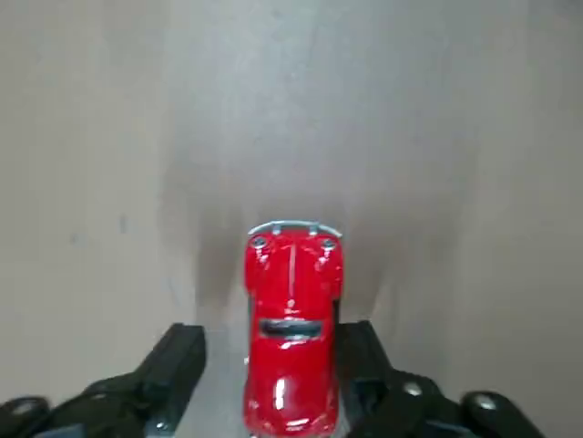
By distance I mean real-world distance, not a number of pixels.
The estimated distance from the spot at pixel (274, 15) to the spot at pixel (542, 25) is 12cm.
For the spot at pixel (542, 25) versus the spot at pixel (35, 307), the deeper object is the spot at pixel (35, 307).
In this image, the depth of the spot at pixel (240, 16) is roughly 17cm.
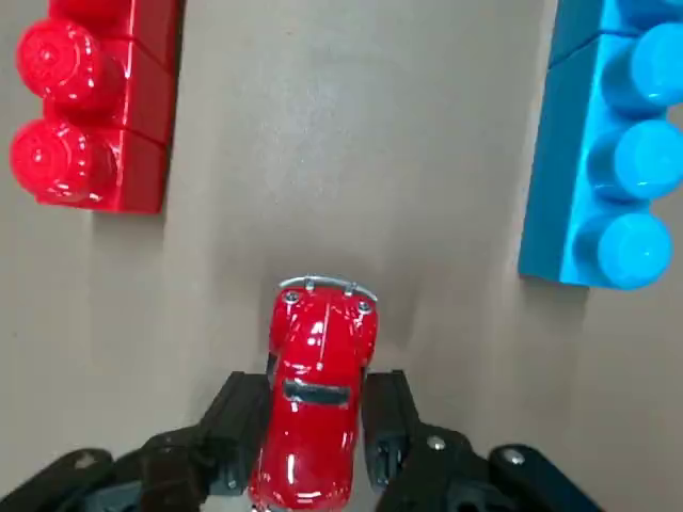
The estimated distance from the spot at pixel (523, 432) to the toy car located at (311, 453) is 12cm.
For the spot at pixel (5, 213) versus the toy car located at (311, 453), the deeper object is the spot at pixel (5, 213).
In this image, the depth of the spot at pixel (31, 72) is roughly 13cm.
